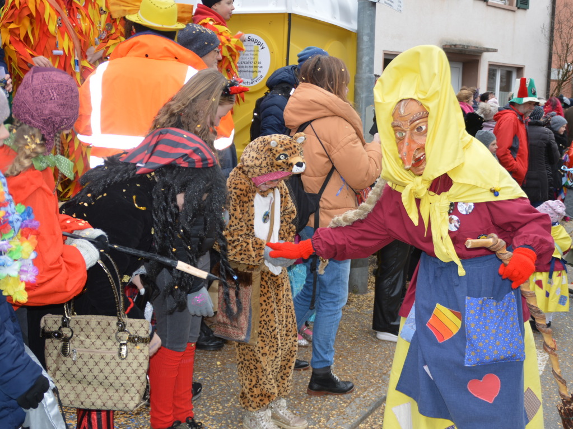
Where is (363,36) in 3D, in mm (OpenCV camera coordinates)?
(729, -1680, 5559)

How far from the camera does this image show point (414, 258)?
5734 mm

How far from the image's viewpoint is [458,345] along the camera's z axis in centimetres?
246

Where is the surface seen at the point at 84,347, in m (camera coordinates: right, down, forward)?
(-0.79, 0.53, 2.32)

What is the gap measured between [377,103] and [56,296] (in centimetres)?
155

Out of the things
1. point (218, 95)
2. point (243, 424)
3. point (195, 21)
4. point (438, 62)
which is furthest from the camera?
point (195, 21)

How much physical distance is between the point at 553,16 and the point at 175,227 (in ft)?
53.9

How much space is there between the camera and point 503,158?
6.69 meters

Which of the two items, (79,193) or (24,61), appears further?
(24,61)

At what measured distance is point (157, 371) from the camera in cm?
300

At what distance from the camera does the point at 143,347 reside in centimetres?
234

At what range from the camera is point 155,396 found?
304 cm

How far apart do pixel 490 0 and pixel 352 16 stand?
8.95 meters

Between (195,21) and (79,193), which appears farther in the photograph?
(195,21)

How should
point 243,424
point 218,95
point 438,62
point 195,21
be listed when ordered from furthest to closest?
1. point 195,21
2. point 243,424
3. point 218,95
4. point 438,62

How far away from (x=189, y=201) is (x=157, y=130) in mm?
370

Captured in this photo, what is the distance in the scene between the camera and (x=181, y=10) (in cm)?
411

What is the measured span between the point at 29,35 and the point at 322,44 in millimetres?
3292

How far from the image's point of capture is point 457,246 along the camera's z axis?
8.13 ft

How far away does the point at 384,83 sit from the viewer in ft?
8.61

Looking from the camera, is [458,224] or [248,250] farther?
[248,250]

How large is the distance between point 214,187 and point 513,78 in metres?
14.9

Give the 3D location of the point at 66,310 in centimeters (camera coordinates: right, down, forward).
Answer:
(-87, 38, 232)
